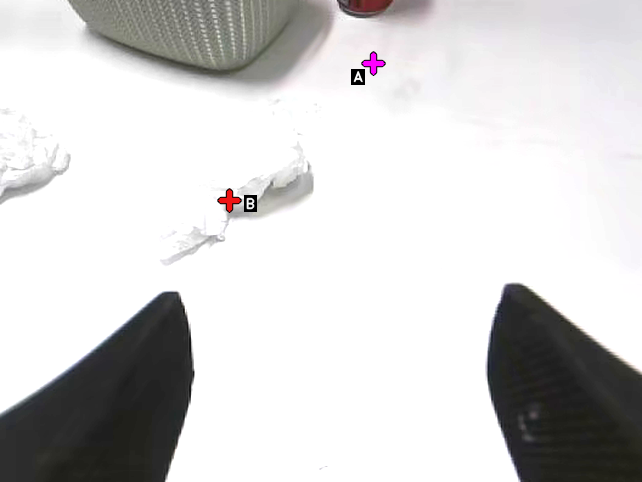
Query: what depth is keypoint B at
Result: around 0.403 m
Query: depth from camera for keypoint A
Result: around 0.504 m
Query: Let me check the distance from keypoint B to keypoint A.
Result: around 0.193 m
